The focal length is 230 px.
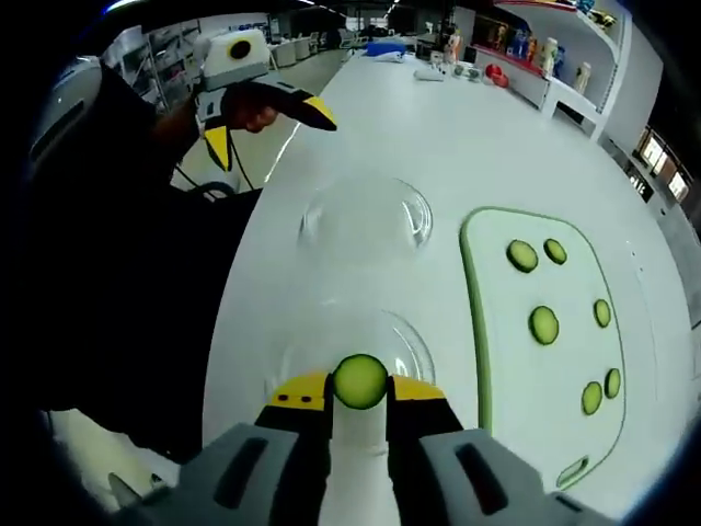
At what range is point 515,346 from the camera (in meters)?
0.14

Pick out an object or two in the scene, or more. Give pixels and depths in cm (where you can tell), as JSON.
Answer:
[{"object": "petri dish", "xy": [318, 345], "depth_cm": 14.8}, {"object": "cutting board", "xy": [493, 362], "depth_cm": 13.3}, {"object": "round cucumber slice", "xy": [359, 380]}, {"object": "lid", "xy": [367, 217], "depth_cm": 20.7}]

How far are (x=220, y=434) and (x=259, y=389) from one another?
5.3 centimetres

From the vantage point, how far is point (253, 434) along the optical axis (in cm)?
4.9

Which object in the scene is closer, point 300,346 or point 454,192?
point 300,346

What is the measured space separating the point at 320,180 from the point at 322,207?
44 millimetres

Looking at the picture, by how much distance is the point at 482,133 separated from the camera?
32.1cm

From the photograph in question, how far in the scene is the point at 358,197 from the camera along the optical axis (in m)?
0.22

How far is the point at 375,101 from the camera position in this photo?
378 millimetres

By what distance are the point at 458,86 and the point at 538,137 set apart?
327 millimetres

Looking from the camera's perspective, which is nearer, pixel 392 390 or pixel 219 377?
pixel 392 390

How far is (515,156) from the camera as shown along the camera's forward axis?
28.8 cm

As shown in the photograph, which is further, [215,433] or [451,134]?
[451,134]

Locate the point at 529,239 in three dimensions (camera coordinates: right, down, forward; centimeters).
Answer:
(16.7, -2.5, 18.9)

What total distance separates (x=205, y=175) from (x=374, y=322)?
1.615 ft

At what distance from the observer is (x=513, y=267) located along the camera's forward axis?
0.563 ft

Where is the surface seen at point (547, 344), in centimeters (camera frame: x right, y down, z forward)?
(14.7, 6.4, 13.4)

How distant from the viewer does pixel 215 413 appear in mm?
116
